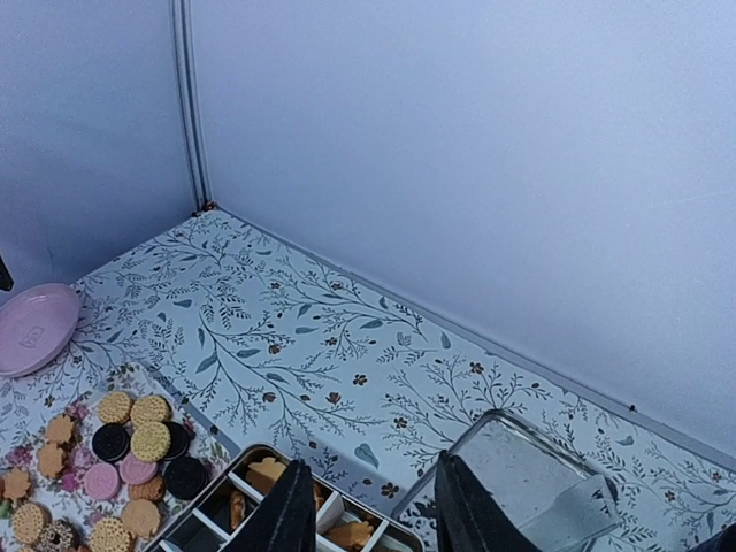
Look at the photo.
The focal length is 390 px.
If the floral tray at (x=62, y=495) swapped spots with whatever lies at the centre of the frame, would the floral tray at (x=62, y=495) head right or left?

Right.

Which way should the brown cookie at (x=52, y=457) slide to reach the farther side edge of the photo, left or right?

Right.

Would the floral tray at (x=62, y=495) be left of centre in a horizontally flipped copy of this image?

No.

